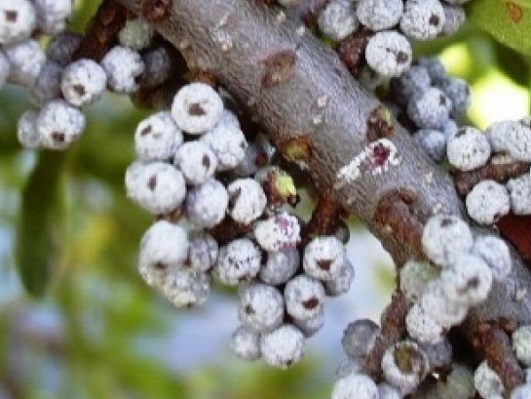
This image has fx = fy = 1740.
How long is the berry cluster at (x=230, y=227), measured along its longest visible side?

1.8 cm

How wide is the berry cluster at (x=230, y=227) from the gripper's point of view?

1.1 cm

Find the depth of the berry cluster at (x=230, y=227).

11.5 cm

In this picture, how far from the camera is the wax myrtle seed at (x=155, y=186)?

10.9 cm

